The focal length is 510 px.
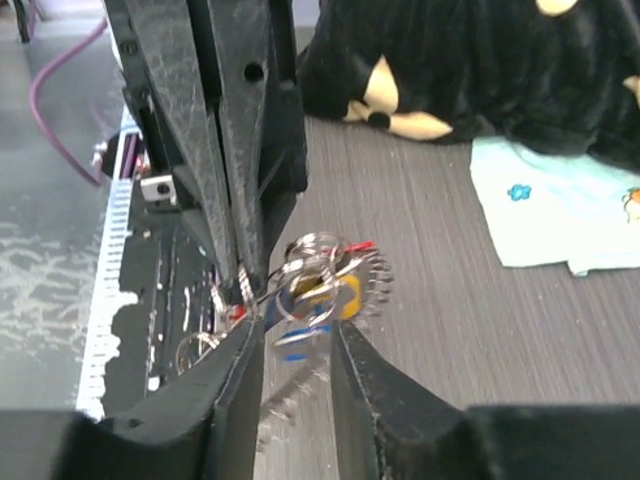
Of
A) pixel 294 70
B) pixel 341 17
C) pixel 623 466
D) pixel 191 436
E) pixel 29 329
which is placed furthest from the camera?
pixel 341 17

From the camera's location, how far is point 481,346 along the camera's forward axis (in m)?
0.511

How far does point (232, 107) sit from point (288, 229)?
0.406 metres

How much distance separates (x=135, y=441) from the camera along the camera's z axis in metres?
0.041

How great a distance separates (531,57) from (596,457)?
1.978ft

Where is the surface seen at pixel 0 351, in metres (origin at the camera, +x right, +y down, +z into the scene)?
(-0.325, 0.114, 0.501)

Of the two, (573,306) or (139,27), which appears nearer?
(139,27)

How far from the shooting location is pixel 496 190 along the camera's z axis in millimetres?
617

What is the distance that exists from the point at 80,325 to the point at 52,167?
232 mm

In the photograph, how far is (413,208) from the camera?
0.606 meters

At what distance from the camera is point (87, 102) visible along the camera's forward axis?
0.700 metres

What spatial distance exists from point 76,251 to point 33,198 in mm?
104

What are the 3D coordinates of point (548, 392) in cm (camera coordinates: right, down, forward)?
(21.9, 14.6, 48.7)

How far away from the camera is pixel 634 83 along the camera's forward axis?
54.3 centimetres

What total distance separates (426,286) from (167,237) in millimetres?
294

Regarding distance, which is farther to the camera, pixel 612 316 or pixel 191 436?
pixel 612 316

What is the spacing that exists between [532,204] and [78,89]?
62.0 centimetres

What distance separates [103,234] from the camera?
58.1 centimetres

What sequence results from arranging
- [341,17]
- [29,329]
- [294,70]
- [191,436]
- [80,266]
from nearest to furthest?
[191,436] < [294,70] < [29,329] < [80,266] < [341,17]

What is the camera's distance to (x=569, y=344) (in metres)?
0.514

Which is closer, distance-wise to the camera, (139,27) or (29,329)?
(139,27)

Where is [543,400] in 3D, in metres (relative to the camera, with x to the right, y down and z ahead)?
(0.212, 0.152, 0.482)

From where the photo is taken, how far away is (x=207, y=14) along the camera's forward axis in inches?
7.52
